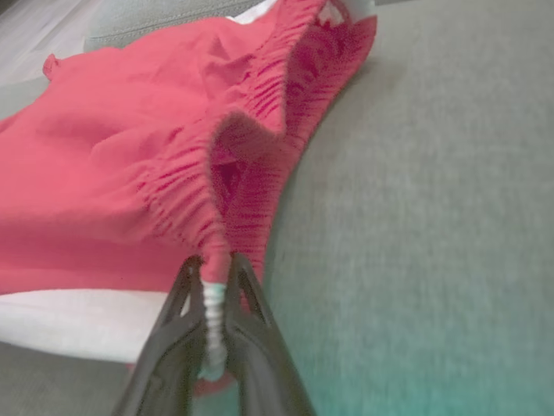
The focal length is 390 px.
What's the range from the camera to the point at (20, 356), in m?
0.125
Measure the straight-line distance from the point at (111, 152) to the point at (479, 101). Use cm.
15.0
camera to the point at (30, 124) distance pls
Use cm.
21.7
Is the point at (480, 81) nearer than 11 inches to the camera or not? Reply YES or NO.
YES
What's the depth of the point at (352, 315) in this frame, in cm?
11.6
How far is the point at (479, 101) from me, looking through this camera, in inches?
6.6
